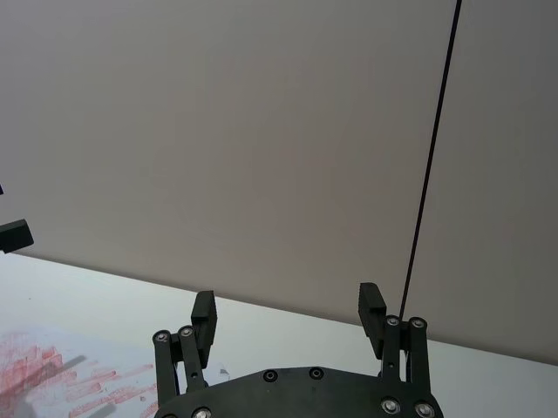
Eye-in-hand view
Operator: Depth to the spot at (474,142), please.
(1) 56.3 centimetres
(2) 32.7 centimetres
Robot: 2
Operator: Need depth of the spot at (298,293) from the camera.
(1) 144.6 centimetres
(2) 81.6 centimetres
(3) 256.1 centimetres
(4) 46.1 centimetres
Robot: 4
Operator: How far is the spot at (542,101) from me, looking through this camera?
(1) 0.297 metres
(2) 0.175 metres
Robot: 1
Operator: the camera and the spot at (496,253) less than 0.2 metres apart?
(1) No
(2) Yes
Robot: 1
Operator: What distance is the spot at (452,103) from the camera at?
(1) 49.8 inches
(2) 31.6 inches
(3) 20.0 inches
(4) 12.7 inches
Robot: 4
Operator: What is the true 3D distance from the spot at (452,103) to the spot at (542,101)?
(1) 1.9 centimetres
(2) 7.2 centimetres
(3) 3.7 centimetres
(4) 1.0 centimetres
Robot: 2
